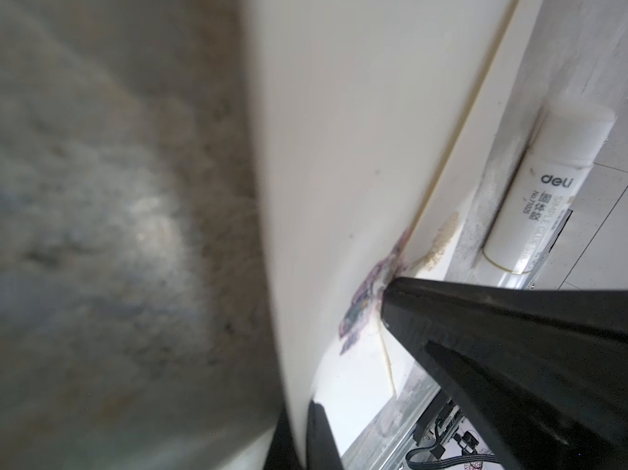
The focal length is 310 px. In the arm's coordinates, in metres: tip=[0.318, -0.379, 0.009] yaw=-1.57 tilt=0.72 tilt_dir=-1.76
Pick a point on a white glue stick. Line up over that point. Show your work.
White glue stick: pixel (542, 191)
Spot straight below the gripper: (288, 411)
Error right in the picture ≈ 0.151 m
Error up in the picture ≈ 0.024 m
Picture right, in the arm's axes = (cos(yaw), sin(yaw)) = (cos(-1.57), sin(-1.57)) = (0.001, -1.000)
Picture up, in the arm's axes = (-sin(yaw), cos(yaw)) = (1.000, 0.001)
Move = error right · picture right + error up · picture up = 0.151 · (0.001, -1.000) + 0.024 · (1.000, 0.001) = (0.024, -0.151) m
Goal = tip + move = (0.318, -0.379) + (0.024, -0.151) = (0.342, -0.530) m
Length of the move = √(0.024² + (-0.151)²) = 0.153 m
Lined up to begin with (within 0.02 m)? 0.153 ≥ 0.02, so no
